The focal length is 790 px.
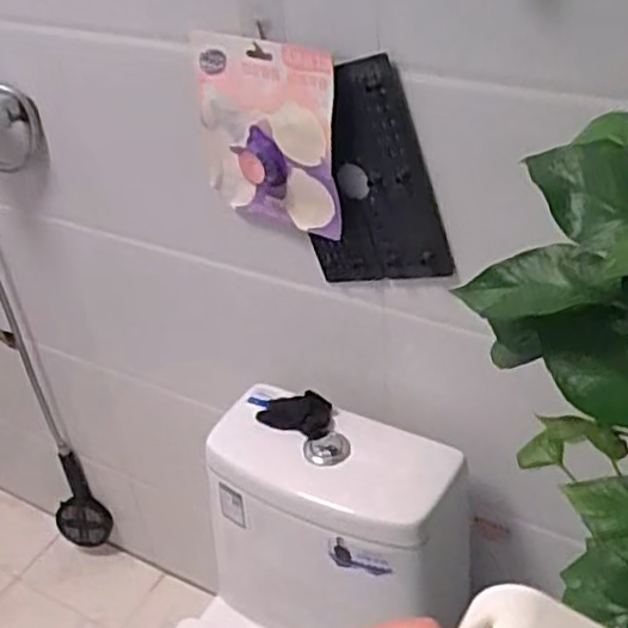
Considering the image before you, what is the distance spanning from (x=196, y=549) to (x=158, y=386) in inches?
20.38

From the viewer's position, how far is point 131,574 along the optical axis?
182.5 centimetres

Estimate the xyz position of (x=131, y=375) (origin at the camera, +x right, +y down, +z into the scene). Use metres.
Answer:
(-0.342, 0.116, 1.478)

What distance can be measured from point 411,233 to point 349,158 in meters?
0.116

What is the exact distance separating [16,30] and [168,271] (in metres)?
0.396

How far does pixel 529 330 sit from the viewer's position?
49.2 cm

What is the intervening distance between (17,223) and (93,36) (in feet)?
1.427

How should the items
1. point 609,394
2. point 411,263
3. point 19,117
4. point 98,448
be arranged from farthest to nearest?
point 98,448 > point 19,117 > point 411,263 > point 609,394

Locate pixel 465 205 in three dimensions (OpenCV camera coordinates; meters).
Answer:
(0.172, -0.122, 0.902)

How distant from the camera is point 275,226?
103.6 centimetres

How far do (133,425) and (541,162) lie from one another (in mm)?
1223

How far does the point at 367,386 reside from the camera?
44.88 inches

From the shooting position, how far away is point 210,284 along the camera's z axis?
1.202 metres

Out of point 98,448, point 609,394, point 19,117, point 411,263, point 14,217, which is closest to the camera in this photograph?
point 609,394

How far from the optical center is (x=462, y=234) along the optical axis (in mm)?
920

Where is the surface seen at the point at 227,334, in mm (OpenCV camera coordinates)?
(-138, 34, 1254)

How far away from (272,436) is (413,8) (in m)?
0.575

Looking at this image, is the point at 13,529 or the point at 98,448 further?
the point at 13,529

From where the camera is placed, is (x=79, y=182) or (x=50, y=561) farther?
(x=50, y=561)

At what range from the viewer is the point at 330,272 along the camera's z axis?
1.040 m

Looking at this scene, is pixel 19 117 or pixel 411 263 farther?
pixel 19 117

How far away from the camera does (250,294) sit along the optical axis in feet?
3.823

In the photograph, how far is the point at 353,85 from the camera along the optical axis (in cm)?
84.9
